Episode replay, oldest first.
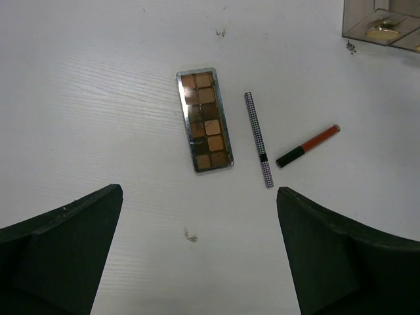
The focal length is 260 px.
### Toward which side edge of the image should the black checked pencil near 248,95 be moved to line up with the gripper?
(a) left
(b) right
(a) left

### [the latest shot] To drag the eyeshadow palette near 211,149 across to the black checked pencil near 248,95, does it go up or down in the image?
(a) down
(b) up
(b) up

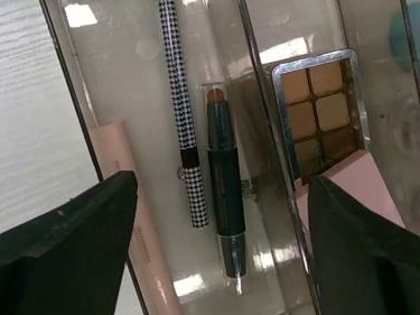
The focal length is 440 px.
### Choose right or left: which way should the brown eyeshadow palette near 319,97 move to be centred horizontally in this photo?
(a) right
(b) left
(b) left

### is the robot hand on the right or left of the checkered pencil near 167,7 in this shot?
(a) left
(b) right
(b) right

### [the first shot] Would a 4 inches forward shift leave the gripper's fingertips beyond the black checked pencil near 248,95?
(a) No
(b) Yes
(a) No

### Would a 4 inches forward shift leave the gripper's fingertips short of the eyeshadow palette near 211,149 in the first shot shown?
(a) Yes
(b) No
(a) Yes

